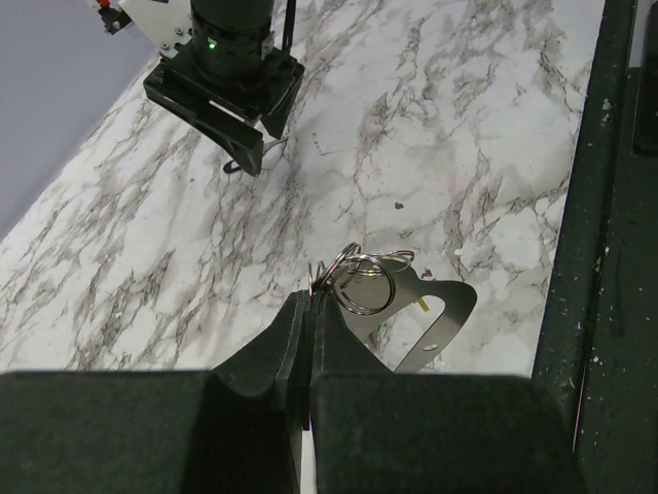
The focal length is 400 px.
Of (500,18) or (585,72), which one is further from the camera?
(500,18)

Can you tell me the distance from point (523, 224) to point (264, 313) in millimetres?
241

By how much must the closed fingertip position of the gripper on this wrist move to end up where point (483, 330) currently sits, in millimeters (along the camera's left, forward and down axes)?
(-122, 156, 41)

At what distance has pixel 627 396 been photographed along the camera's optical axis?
25.7 centimetres

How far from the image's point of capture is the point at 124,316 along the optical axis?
431 mm

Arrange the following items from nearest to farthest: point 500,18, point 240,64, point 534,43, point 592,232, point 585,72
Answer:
point 240,64
point 592,232
point 585,72
point 534,43
point 500,18

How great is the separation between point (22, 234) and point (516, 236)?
0.652 m

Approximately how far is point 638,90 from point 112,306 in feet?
1.874

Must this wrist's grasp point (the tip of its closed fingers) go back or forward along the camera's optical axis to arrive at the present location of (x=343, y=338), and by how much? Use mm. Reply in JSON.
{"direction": "back", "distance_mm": 49}

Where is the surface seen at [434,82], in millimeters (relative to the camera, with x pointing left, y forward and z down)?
(-117, 460, -194)

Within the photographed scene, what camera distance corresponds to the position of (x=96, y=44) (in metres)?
0.662

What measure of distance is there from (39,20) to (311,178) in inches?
19.84

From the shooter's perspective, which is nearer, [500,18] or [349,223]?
[349,223]

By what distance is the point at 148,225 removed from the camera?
0.493m

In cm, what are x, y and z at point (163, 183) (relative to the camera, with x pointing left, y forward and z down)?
(22.1, 52.8, -9.0)

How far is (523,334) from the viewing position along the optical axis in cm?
29.4

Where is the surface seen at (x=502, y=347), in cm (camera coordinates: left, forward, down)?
(-12.5, 29.5, 7.0)

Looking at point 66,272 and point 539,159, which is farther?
point 66,272

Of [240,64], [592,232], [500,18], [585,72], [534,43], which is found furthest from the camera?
[500,18]

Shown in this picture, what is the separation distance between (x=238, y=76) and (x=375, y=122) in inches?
7.56

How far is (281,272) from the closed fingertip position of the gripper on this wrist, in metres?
0.248

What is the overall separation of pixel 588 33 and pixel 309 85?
32.1 cm

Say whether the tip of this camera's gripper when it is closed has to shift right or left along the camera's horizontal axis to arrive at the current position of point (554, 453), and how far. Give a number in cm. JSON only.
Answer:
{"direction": "right", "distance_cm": 2.4}

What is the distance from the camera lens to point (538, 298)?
30.3 cm

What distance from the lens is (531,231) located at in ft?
1.091

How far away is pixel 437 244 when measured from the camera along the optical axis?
1.162ft

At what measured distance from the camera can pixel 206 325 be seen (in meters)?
0.390
